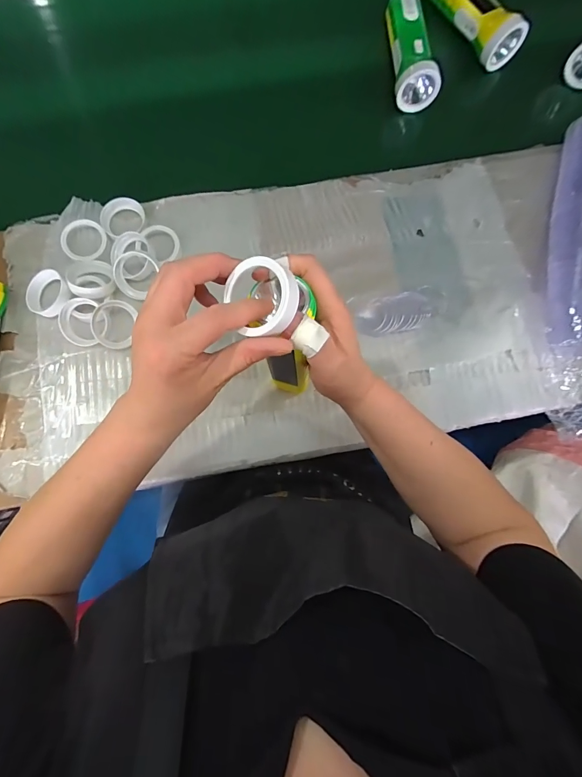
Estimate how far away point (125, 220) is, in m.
0.43
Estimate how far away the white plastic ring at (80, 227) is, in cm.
42.8
